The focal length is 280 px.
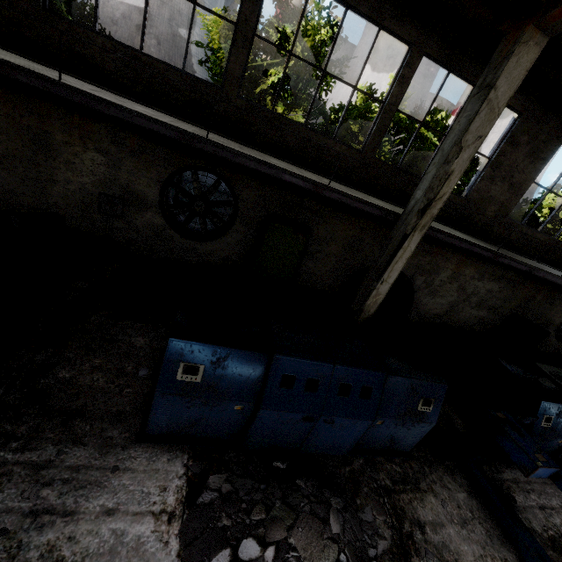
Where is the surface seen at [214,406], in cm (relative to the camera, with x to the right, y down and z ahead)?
(-99, 187, 420)

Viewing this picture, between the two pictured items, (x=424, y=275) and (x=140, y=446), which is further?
(x=424, y=275)

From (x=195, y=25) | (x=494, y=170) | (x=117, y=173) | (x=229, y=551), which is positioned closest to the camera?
(x=229, y=551)

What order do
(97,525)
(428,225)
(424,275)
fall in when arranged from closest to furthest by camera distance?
(97,525)
(428,225)
(424,275)

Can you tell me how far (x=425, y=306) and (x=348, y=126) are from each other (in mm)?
11031

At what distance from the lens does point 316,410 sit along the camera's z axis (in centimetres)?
452

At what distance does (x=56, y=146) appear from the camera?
6.92 metres

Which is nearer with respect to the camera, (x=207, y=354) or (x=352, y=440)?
(x=207, y=354)

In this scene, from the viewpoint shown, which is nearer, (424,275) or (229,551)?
(229,551)

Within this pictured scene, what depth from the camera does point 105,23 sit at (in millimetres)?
51938

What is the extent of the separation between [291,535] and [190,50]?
247ft

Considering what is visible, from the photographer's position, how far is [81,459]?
379 centimetres

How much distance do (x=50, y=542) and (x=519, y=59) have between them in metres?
9.50

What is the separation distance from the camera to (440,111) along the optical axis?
709 inches

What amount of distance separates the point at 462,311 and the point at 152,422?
12410mm

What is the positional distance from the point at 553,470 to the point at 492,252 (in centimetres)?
505

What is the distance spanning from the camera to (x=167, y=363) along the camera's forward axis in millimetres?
3867

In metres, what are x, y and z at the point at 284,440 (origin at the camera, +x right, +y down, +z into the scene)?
(0.07, 2.70, 4.75)

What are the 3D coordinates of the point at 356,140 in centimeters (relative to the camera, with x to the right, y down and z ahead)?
(471, -878, 1761)

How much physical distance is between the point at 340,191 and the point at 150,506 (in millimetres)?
6130

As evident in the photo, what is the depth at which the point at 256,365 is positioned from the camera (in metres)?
4.24

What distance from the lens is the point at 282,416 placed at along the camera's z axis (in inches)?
174

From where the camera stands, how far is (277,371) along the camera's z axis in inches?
167
